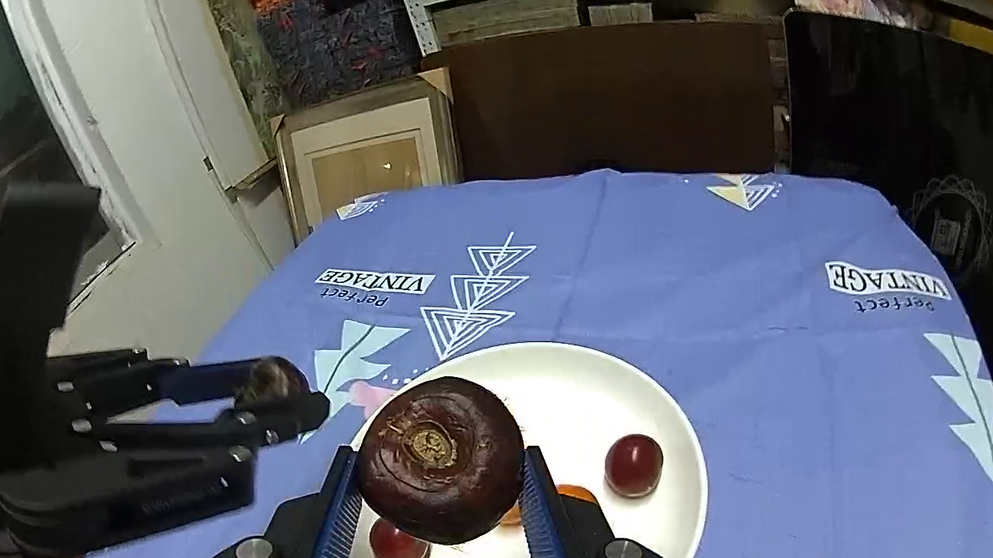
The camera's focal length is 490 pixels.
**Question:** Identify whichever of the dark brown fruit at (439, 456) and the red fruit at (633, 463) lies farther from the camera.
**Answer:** the red fruit

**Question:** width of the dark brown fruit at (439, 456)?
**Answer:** 3.8 centimetres

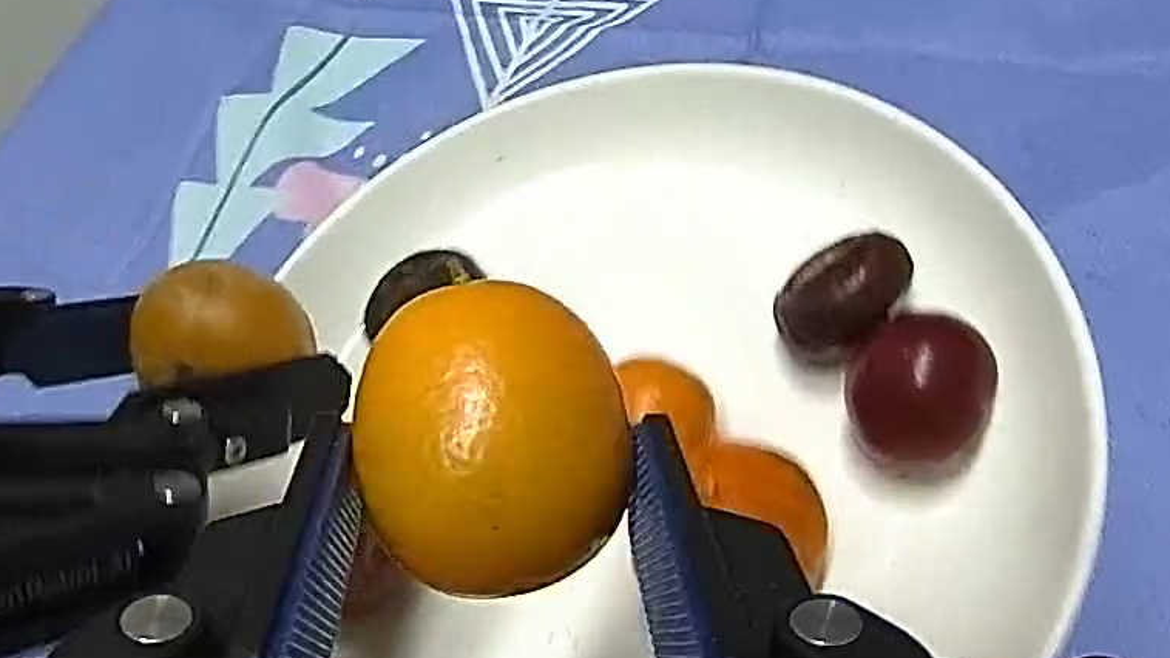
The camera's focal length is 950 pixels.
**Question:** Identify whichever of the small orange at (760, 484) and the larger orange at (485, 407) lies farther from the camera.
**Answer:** the small orange

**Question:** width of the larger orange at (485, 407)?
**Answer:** 3.3 centimetres

